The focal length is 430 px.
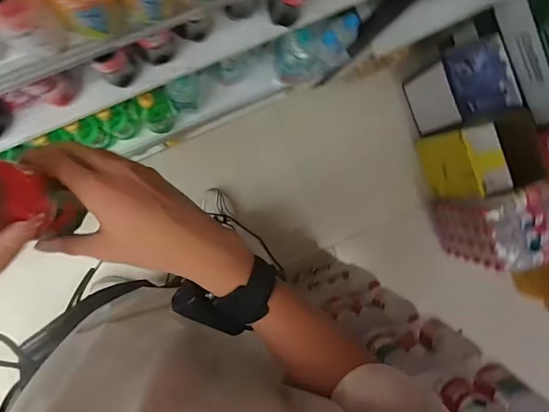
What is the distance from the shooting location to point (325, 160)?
1657 millimetres

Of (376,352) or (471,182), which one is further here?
(471,182)

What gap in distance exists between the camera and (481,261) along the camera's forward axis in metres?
1.37

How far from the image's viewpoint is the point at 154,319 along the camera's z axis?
434 millimetres

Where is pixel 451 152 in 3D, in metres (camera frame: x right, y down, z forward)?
(0.585, -0.178, 1.407)

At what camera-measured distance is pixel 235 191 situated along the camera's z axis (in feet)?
5.68

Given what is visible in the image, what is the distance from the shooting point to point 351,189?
1661 mm

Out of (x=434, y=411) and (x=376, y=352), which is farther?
(x=376, y=352)

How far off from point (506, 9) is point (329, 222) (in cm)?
92.5

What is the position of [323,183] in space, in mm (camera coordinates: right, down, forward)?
(195, -91, 1688)

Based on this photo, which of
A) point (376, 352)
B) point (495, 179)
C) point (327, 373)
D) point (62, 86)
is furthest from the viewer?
point (495, 179)

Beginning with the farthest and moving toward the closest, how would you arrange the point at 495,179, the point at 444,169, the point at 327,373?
the point at 444,169
the point at 495,179
the point at 327,373

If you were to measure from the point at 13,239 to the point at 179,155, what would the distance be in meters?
1.39

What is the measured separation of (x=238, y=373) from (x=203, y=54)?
57.8 centimetres

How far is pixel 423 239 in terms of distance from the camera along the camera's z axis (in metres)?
1.64

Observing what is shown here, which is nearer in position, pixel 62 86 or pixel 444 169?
pixel 62 86

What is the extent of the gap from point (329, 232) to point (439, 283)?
1.601ft

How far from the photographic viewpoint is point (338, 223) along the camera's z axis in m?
1.72

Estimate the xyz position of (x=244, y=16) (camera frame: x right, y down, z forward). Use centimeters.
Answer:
(-5.4, -33.5, 75.3)

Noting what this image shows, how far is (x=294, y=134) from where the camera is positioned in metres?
1.63

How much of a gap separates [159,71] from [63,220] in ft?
1.61

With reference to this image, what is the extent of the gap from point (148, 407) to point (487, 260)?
1273mm

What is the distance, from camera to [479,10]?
1316mm
